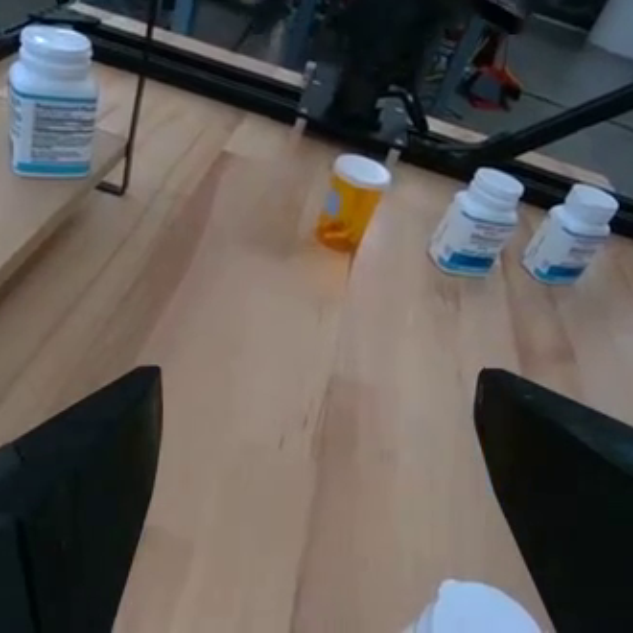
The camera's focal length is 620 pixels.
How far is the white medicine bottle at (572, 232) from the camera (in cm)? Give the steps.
Real size: about 9.0 cm
Opposite edges: (541, 280), (601, 190)
Apparent size = sqrt((601 - 541)^2 + (280 - 190)^2) = 108 px
Depth = focal length * real size / apparent size = 620 * 9.0 / 108 = 51.7 cm
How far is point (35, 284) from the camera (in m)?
0.382
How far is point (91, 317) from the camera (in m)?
0.372
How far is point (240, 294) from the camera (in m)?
0.428
